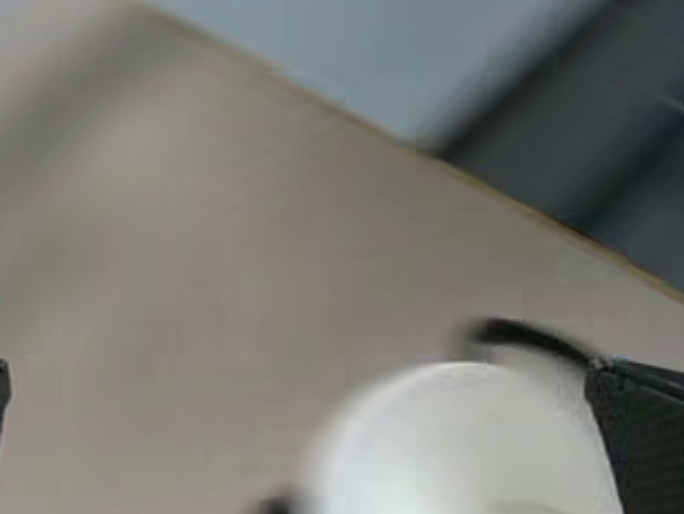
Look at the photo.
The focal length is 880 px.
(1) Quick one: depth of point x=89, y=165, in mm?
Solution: 460 mm
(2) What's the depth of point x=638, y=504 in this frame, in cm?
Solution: 9.9 cm
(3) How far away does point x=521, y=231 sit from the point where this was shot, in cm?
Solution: 35.6 cm
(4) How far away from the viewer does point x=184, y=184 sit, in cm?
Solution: 43.0 cm
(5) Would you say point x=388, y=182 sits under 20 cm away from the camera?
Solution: no
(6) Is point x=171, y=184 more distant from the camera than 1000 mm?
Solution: no
